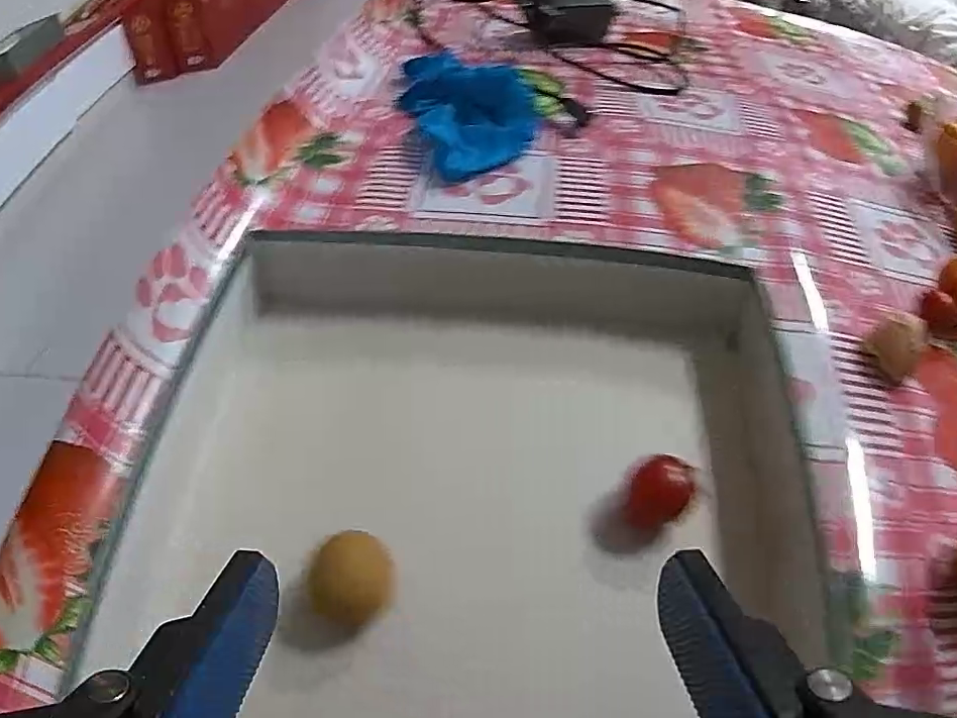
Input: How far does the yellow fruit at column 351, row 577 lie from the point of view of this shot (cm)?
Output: 16.2 centimetres
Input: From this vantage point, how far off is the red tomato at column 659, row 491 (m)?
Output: 0.182 metres
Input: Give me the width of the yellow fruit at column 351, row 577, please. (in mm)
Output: 26 millimetres
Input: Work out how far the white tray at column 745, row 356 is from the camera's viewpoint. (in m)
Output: 0.222 metres
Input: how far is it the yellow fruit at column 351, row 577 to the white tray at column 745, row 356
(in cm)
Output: 16.5 centimetres
